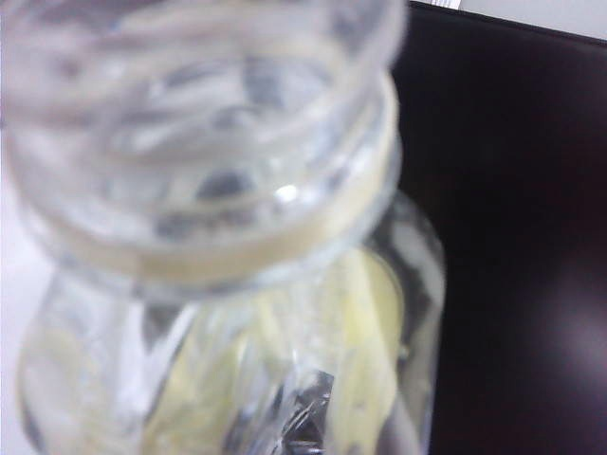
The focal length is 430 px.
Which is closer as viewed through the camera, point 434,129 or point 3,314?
point 3,314

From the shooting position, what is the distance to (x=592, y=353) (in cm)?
19.7

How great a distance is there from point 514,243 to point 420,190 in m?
0.049

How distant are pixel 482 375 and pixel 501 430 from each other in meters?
0.029

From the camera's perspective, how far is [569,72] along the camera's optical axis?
0.607 feet

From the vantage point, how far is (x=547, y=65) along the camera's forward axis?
188 mm

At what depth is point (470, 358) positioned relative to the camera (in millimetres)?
216

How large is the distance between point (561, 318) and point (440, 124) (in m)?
0.105

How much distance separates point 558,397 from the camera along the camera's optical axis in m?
0.204

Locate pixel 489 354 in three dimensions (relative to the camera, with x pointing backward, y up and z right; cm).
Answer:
(-21.3, -6.3, 8.9)

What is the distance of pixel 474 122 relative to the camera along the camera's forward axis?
0.659 feet

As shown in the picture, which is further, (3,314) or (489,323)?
(489,323)

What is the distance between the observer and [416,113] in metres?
0.209

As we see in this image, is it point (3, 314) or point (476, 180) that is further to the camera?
point (476, 180)

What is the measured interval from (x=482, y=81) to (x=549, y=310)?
0.361 feet

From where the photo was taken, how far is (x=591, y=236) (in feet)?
0.624

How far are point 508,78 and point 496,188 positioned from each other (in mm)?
49

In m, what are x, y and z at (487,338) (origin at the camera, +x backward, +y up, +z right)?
(-0.212, -0.055, 0.087)

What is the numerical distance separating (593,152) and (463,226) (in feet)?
0.202

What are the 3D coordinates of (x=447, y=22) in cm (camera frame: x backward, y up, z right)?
(-19.9, 9.4, 6.3)

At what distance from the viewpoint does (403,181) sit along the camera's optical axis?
214 mm
